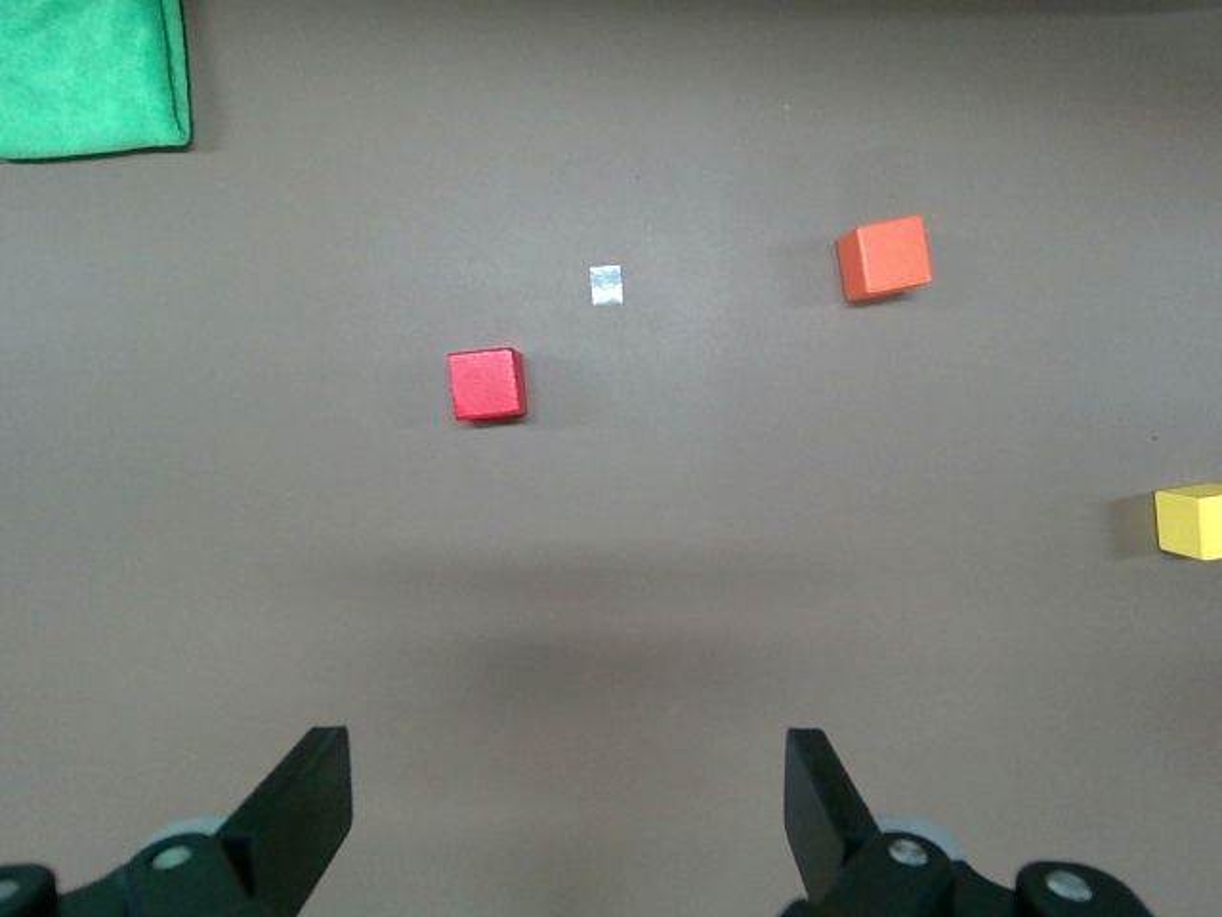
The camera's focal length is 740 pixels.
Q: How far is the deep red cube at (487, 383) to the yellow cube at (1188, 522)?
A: The distance of the deep red cube at (487, 383) from the yellow cube at (1188, 522) is about 55.3 cm.
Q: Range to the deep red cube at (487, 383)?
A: The deep red cube at (487, 383) is at a depth of 54.2 cm.
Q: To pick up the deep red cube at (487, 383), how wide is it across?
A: The estimated width of the deep red cube at (487, 383) is 5.3 cm.
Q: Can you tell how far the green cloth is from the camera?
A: Measured from the camera, the green cloth is 54.5 cm away.
